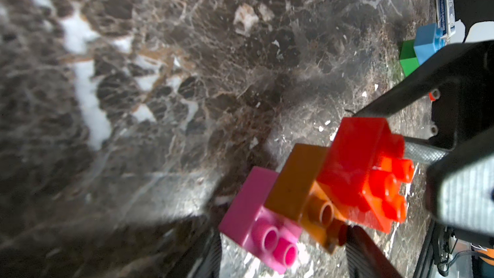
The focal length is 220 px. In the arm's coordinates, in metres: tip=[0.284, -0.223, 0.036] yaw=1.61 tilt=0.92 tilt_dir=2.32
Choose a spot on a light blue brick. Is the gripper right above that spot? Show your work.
Light blue brick: pixel (427, 43)
Going straight down, the gripper lands at: (280, 235)
Gap right in the picture ≈ 0.217 m
Gap up in the picture ≈ 0.129 m
Picture right, in the arm's axes = (cos(yaw), sin(yaw)) = (cos(1.61), sin(1.61)) = (-0.039, 0.999)
Picture up, in the arm's axes = (-sin(yaw), cos(yaw)) = (-0.999, -0.039)
Move = gap right * picture right + gap up * picture up = 0.217 * (-0.039, 0.999) + 0.129 * (-0.999, -0.039) = (-0.137, 0.212) m
New position = tip + move = (0.284, -0.223) + (-0.137, 0.212) = (0.147, -0.011) m
Distance to move = sqrt((-0.137)^2 + 0.212^2) = 0.252 m
Lined up (within 0.02 m)? 0.252 >= 0.02, so no
